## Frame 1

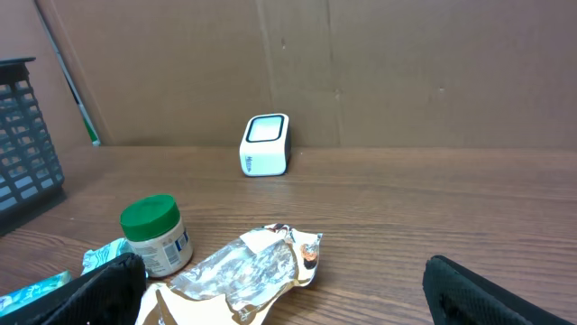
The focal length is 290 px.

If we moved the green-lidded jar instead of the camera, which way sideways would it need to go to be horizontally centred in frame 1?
right
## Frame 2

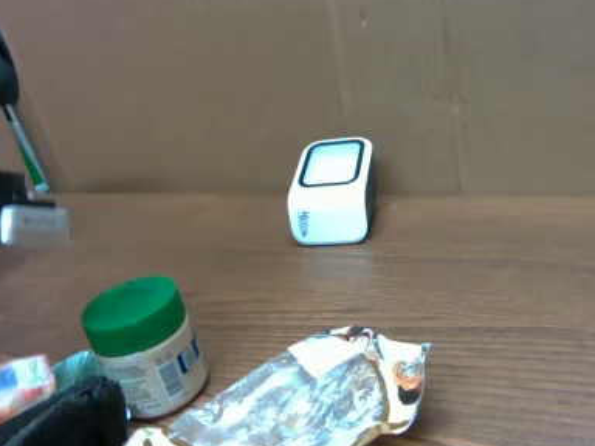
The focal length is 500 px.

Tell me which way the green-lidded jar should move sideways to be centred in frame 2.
right
